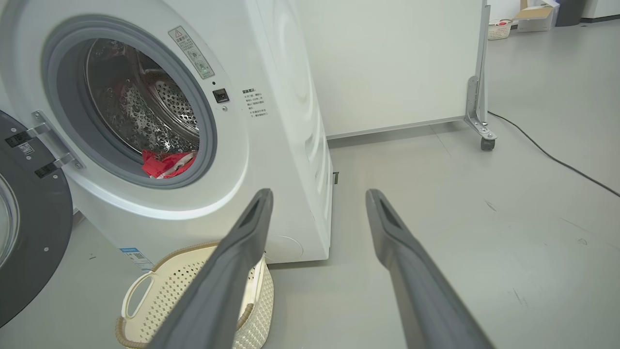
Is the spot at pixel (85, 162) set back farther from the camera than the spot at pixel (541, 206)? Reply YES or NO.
NO.

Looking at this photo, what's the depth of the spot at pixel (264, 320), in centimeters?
44.0 centimeters.

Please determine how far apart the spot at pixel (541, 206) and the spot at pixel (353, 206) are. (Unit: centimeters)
46.5 centimeters.

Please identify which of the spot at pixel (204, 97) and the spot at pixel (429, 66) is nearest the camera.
The spot at pixel (204, 97).

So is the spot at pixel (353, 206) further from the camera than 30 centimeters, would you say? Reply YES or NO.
YES.

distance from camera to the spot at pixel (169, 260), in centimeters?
53.9 centimeters.

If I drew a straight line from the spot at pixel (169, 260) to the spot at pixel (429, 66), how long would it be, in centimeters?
96.5 centimeters.

